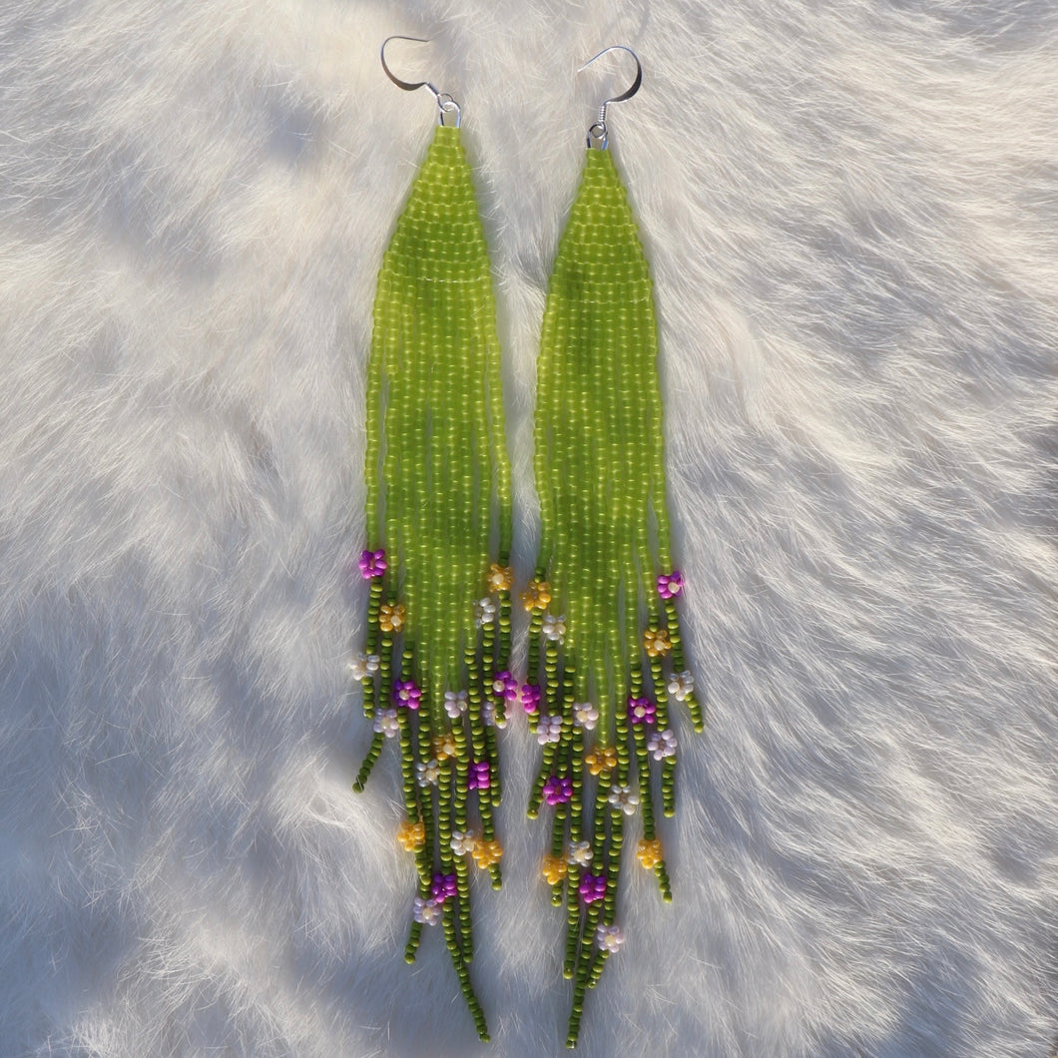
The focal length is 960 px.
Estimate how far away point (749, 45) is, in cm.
13.4
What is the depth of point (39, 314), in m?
0.14
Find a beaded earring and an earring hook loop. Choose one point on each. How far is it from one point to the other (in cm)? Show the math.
Beaded earring: at (440, 541), depth ≈ 13.7 cm
Earring hook loop: at (601, 123), depth ≈ 13.5 cm
Offset across the image ≈ 6.3 cm
Depth offset = 13.7 − 13.5 = 0.2 cm
Straight-line distance = √(offset across the image² + depth offset²) = √(6.3² + 0.2²) = 6.3 cm
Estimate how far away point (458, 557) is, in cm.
13.7
